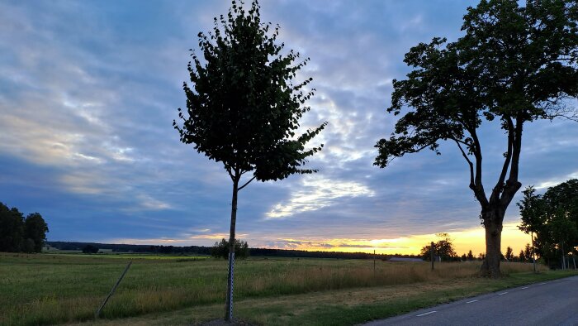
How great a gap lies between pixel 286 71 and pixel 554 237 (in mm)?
50448

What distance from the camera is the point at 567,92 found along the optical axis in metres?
26.8

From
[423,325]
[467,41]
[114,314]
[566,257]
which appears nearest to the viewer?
[423,325]

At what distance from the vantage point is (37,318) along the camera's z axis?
36.9 feet

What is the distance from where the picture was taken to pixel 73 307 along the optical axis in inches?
481

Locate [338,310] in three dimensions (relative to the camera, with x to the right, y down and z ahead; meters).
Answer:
(1.56, 4.59, 12.55)

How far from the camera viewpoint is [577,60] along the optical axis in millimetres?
25484

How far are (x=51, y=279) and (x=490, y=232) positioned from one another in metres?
34.4

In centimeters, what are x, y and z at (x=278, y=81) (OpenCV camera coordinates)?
(-26, -203, 1008)

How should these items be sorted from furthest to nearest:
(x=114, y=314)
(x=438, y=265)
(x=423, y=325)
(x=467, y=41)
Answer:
(x=438, y=265)
(x=467, y=41)
(x=114, y=314)
(x=423, y=325)

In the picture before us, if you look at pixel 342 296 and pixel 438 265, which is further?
pixel 438 265

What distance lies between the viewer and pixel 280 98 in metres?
9.82

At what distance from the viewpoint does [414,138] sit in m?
31.7

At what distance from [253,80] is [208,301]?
30.6 ft

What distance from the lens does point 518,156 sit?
28656 mm

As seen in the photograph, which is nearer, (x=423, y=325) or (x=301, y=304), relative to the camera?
(x=423, y=325)

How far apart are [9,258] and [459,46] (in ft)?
262

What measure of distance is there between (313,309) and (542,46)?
22.3 meters

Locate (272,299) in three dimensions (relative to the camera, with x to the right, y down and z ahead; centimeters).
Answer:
(-64, 546, 1611)

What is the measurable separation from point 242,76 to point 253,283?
487 inches

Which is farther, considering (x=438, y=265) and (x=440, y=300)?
(x=438, y=265)

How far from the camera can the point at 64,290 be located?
24922 millimetres

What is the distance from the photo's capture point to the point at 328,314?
39.0 ft
